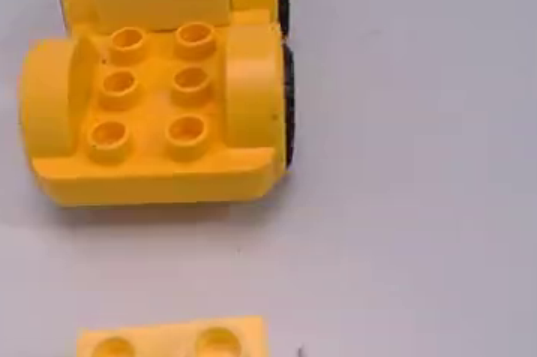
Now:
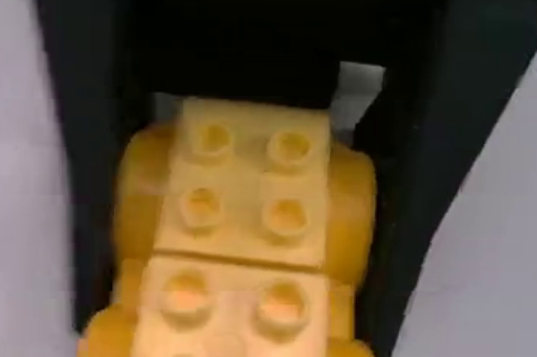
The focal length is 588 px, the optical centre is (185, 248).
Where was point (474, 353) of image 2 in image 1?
[390, 75]
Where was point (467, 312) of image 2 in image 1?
[381, 50]
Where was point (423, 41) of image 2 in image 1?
out of view
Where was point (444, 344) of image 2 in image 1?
[361, 73]
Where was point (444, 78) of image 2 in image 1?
out of view
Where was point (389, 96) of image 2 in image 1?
out of view
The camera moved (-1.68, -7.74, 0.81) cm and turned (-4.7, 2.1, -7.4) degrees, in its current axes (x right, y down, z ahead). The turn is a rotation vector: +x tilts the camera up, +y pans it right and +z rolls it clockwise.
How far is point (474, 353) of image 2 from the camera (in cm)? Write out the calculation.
In image 1: (390, 75)
Lens distortion: small
Corrected for the turn = (390, 75) rotated by (4.7, -2.1, 7.4) degrees = (395, 51)
Shift in y = 51 - 353 = -302 px
Pixels from centre = 51 - 248 = -197 px
Depth = (focal length · move down - pixels from centre · move ahead) / shift = (588 · (-7.74) - (-197) · 0.81) / (-302) = (-4551.12 - (-159.57)) / (-302) = -4391.55 / (-302) = 14.5 cm
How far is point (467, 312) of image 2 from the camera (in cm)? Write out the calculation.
In image 1: (381, 50)
Lens distortion: small
Corrected for the turn = (381, 50) rotated by (4.7, -2.1, 7.4) degrees = (390, 24)
Shift in y = 24 - 312 = -288 px
Pixels from centre = 24 - 248 = -224 px
Depth = (focal length · move down - pixels from centre · move ahead) / shift = (588 · (-7.74) - (-224) · 0.81) / (-288) = (-4551.12 - (-181.44)) / (-288) = -4369.68 / (-288) = 15.2 cm
